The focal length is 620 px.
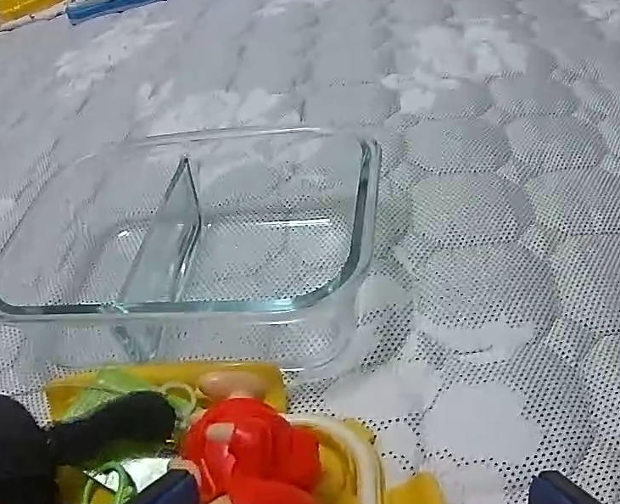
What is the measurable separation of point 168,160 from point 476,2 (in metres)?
0.40

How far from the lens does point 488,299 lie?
298mm

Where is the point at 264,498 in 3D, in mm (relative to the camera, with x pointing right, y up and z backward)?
(-14, -71, -173)

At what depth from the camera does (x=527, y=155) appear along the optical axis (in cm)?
39.4

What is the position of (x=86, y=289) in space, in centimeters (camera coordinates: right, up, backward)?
(-13.0, -1.9, -35.1)

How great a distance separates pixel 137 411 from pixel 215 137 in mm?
272

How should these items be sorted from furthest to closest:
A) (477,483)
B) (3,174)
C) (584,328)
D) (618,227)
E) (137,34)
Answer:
(137,34), (3,174), (618,227), (584,328), (477,483)

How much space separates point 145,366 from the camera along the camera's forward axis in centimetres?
27.1

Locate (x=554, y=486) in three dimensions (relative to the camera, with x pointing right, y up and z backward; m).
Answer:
(0.049, -0.046, -0.113)

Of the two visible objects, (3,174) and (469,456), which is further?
(3,174)

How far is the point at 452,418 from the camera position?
0.814 ft

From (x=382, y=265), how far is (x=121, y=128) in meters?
0.28

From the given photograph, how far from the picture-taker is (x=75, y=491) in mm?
229

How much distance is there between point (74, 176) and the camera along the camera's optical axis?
17.92 inches

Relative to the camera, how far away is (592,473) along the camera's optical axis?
0.718ft

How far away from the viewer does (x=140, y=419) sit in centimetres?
23.3

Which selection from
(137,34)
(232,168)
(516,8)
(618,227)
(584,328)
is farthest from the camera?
(137,34)

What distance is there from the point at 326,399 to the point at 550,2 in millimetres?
564

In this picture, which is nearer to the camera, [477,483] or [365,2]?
[477,483]

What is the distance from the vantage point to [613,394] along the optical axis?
244 mm

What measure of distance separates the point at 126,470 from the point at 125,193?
236 millimetres

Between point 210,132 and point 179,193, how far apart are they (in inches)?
4.94

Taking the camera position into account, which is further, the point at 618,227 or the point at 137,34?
the point at 137,34
